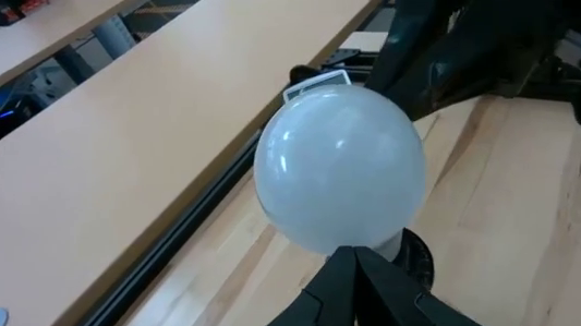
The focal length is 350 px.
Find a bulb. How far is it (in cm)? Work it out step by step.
Pixel: (338, 169)
Opposite edges: (256, 178), (423, 157)
Size in the image = √((423 - 256)² + (178 - 157)²) = 168 px
Actual size ≈ 6.0 cm
Depth = focal length × actual size / size in the image = 350 × 6.0 / 168 = 12.5 cm
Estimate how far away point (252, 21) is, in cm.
104.2
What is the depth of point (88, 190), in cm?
66.7
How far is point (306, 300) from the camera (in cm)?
6.9
